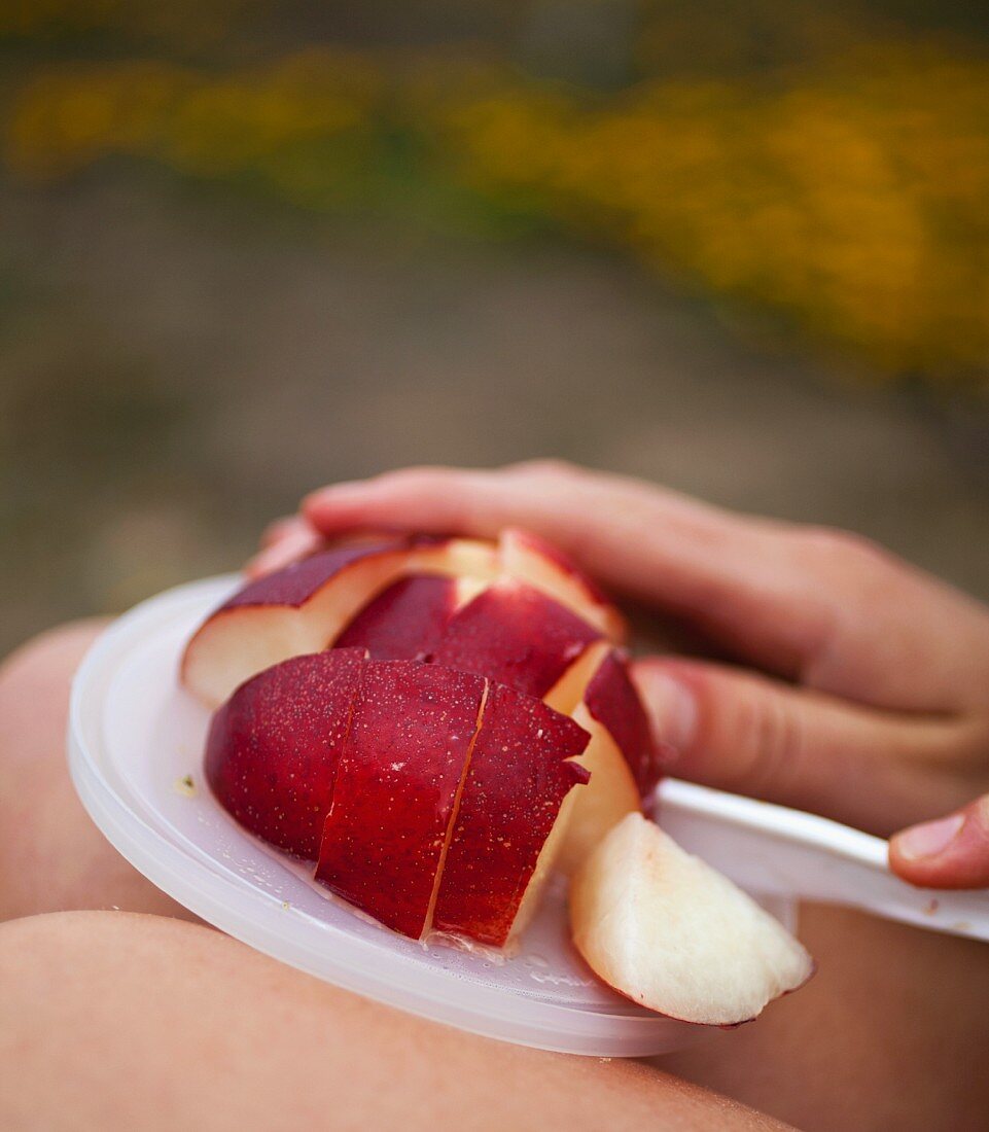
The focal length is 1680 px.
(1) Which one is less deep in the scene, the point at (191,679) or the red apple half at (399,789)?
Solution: The red apple half at (399,789).
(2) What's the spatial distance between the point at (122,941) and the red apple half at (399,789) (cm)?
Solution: 4.8 cm.
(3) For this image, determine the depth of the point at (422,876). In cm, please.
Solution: 26.0 cm.
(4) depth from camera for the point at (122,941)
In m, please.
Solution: 0.258 m.
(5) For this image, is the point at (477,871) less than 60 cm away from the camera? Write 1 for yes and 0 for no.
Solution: 1
